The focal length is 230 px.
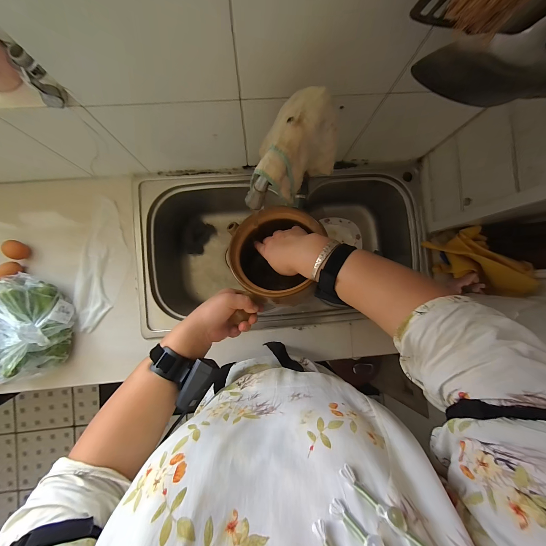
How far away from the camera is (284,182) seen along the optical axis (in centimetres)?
31.2

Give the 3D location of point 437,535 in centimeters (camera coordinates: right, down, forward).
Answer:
(11.3, 17.9, 16.0)

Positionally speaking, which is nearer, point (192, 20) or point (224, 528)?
point (224, 528)

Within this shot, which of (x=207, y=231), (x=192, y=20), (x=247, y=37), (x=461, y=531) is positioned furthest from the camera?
(x=207, y=231)

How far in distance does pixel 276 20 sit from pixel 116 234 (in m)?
0.54

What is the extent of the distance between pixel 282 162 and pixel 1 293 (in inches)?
26.21

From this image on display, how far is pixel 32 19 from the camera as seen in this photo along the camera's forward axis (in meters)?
0.29

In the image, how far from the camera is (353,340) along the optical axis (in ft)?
2.00

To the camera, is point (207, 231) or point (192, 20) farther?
point (207, 231)

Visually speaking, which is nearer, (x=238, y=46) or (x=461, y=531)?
(x=461, y=531)

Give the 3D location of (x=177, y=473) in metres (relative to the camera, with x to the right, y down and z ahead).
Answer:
(-0.082, 0.172, 0.201)

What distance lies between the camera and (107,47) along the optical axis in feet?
1.22

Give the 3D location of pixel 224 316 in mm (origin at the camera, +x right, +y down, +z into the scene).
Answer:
(-76, 68, 363)

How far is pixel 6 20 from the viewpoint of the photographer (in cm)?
26.5

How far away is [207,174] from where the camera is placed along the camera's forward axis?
23.68 inches

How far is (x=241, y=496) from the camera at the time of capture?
0.632 feet

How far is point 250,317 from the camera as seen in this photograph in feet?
1.28

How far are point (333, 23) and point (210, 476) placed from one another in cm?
55.4

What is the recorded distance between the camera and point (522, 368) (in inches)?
7.41

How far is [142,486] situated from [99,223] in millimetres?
586

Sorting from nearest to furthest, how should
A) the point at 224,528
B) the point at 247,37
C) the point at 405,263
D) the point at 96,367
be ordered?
the point at 224,528
the point at 247,37
the point at 96,367
the point at 405,263

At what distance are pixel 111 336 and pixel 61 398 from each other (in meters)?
1.34

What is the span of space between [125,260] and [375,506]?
0.64 metres
